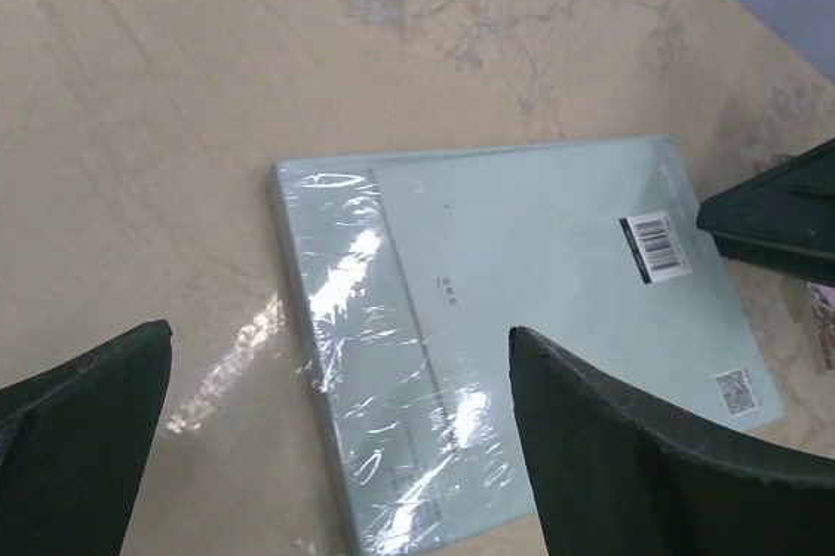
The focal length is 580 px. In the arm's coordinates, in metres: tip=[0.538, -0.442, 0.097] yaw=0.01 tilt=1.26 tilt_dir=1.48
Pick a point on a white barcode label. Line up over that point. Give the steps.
White barcode label: pixel (662, 261)
Where the gripper would land: (287, 387)
Offset right in the image ≈ 0.172 m
Offset up in the image ≈ 0.063 m
Image right, in the arm's axes = (cos(yaw), sin(yaw)) = (cos(0.01), sin(0.01)) = (1.000, 0.010)
Image up, in the arm's axes = (-sin(yaw), cos(yaw)) = (-0.010, 1.000)
Move = offset right * image right + offset up * image up = 0.172 * (1.000, 0.010) + 0.063 * (-0.010, 1.000) = (0.171, 0.065) m
Target = tip + move = (0.538, -0.442) + (0.171, 0.065) = (0.709, -0.377) m
Distance to move = sqrt(0.171^2 + 0.065^2) = 0.183 m
Lined up already (within 0.02 m)? 0.183 >= 0.02, so no
